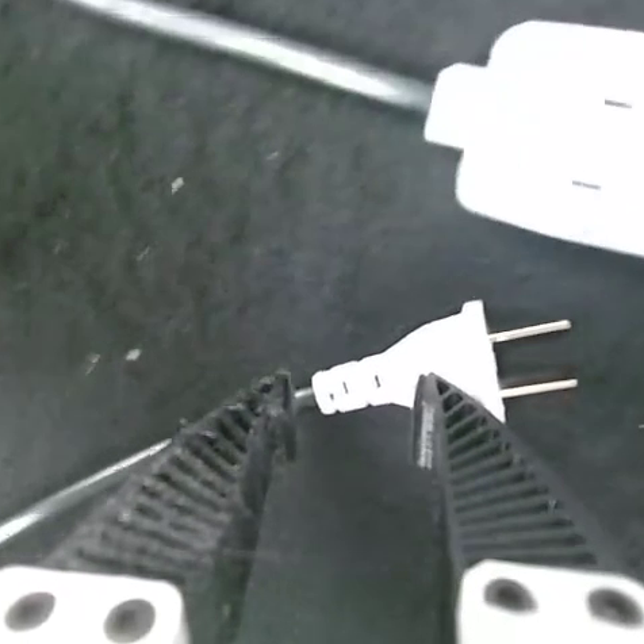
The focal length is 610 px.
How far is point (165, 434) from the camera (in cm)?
13.9
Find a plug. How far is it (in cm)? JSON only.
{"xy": [421, 368], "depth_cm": 12.5}
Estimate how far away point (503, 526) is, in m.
0.087
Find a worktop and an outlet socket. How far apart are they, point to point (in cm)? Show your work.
Worktop: at (115, 198), depth ≈ 11.8 cm
Outlet socket: at (614, 142), depth ≈ 10.3 cm
Gap across the image ≈ 8.9 cm
Depth gap = 11.8 - 10.3 = 1.5 cm
Distance = √(gap across the image² + depth gap²) = √(8.9² + 1.5²) = 9.0 cm
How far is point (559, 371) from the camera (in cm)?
12.1
